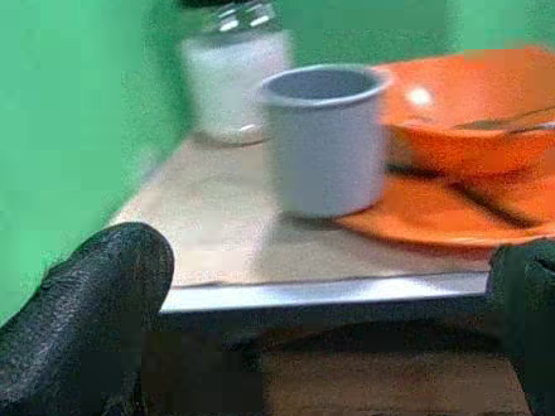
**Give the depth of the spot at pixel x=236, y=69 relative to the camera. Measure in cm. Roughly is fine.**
51 centimeters

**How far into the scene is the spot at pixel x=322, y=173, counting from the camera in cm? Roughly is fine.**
34 centimeters

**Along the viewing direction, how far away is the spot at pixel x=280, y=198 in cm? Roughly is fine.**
36 centimeters

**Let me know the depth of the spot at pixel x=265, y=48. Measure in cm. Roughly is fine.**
52 centimeters

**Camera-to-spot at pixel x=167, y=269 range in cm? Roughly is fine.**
10 centimeters

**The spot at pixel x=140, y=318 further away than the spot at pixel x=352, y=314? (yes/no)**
no

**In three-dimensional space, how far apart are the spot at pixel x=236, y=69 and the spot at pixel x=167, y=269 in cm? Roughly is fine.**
44 centimeters

